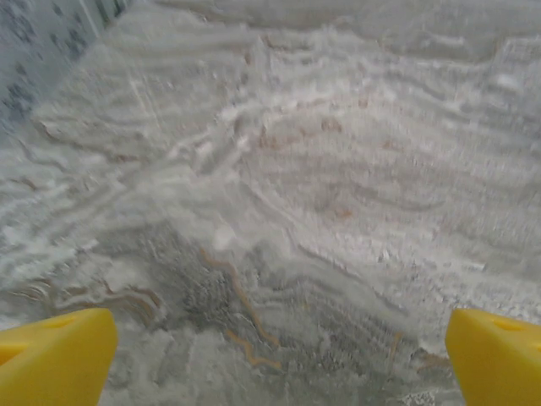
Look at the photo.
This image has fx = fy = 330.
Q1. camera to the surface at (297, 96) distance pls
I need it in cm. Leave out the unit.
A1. 25.2

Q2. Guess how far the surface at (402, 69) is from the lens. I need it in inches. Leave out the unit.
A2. 10.4

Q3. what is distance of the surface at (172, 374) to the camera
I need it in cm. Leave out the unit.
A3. 13.8

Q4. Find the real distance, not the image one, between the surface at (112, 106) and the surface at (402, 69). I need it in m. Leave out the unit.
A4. 0.232

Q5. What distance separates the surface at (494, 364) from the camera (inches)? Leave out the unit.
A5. 2.9

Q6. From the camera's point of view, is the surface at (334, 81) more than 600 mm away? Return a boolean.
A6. False

